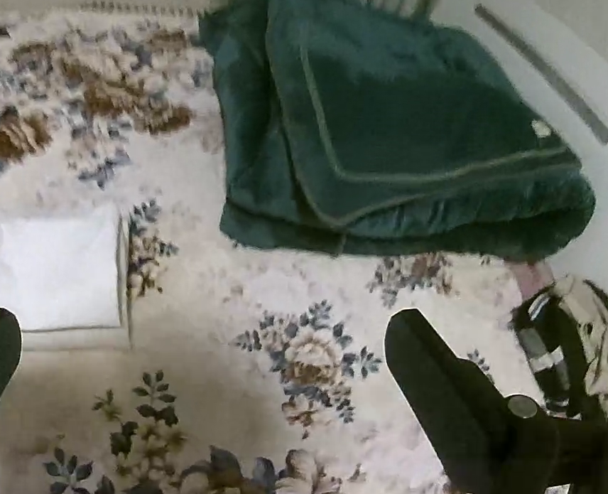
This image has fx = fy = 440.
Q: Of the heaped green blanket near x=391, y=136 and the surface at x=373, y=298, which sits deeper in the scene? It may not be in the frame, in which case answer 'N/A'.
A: It's the surface at x=373, y=298.
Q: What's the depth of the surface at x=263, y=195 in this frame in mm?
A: Roughly 657 millimetres from the viewpoint.
